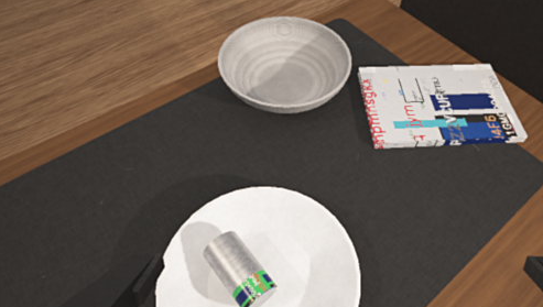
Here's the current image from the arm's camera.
### Verify: the battery located at (239, 271) has smaller depth from the camera than the point at (477, 2).
yes

### Verify: the bowl located at (284, 64) has smaller depth from the camera than the point at (12, 101).
yes

### Verify: the point at (155, 26) has smaller depth from the camera than the point at (263, 128).
no

### Verify: the point at (427, 19) has smaller depth from the camera than the book located at (437, 106).
no

### What is the depth value of the point at (357, 99)?
about 17 in

